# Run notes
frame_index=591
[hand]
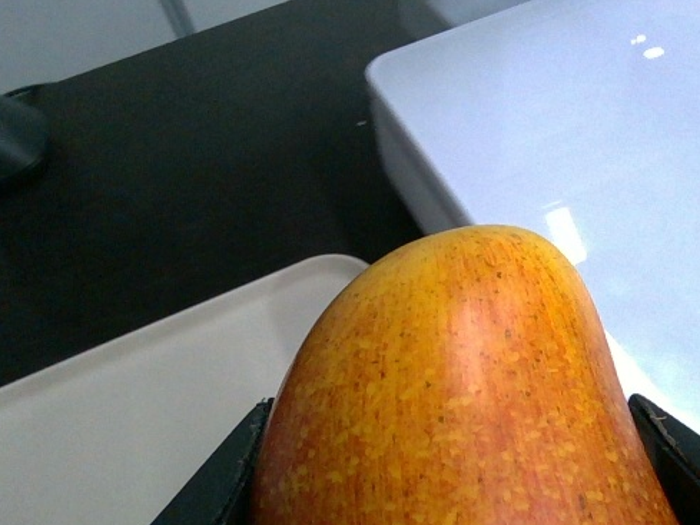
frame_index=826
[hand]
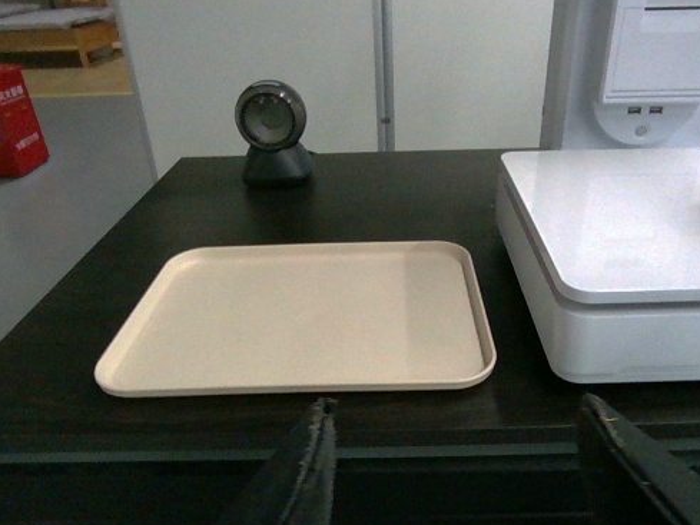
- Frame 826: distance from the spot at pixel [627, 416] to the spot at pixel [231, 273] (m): 0.385
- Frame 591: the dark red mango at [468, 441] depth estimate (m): 0.064
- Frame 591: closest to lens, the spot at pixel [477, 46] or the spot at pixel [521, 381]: spot at pixel [521, 381]
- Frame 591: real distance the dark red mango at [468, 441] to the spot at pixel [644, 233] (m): 0.183
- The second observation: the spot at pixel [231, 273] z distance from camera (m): 0.586
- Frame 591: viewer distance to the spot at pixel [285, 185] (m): 0.411
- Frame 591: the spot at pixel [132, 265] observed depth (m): 0.393
